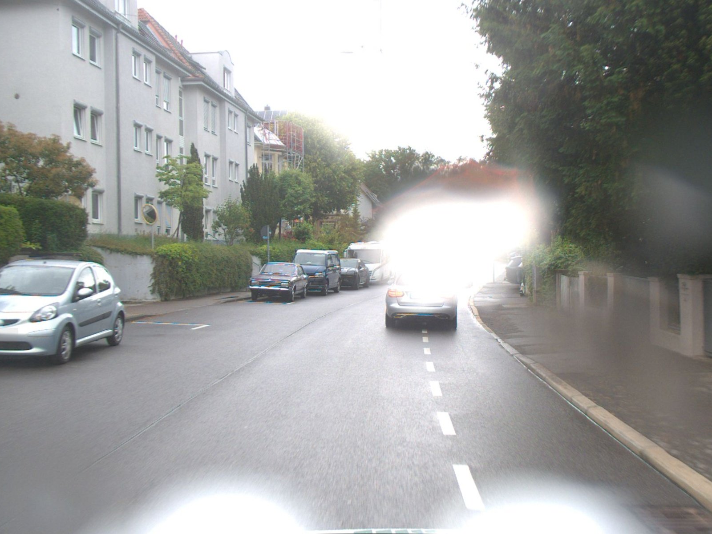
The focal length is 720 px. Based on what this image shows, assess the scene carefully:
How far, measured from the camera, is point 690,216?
1110 centimetres

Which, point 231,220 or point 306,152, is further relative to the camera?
point 306,152

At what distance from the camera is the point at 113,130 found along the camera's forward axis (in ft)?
91.3

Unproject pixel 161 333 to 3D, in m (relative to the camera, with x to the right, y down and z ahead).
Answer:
(-4.20, 1.36, 15.62)

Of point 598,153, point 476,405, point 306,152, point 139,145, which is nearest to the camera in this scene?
point 476,405

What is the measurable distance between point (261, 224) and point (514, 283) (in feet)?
48.0

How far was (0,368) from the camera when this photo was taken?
10202 millimetres

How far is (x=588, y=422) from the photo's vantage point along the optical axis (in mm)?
7385

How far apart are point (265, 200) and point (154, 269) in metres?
16.0

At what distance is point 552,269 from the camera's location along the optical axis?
72.4 feet

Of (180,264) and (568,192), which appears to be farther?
(180,264)

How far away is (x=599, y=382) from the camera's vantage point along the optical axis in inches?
365

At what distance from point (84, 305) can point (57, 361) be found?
1.09 m

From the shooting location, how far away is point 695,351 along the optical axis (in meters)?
11.1

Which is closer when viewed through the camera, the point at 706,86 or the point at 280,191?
the point at 706,86

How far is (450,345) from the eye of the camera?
14.2 meters

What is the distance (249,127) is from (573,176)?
38.6 metres

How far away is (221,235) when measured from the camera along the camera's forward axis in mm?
41096

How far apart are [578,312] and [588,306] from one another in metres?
1.07

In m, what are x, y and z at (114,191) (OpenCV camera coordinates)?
(-9.30, -2.76, 27.87)

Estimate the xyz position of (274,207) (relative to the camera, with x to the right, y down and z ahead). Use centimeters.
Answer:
(-457, -319, 4032)

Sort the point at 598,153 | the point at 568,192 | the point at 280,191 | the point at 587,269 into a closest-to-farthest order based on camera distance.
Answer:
the point at 598,153 < the point at 568,192 < the point at 587,269 < the point at 280,191

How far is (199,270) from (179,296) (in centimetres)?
149
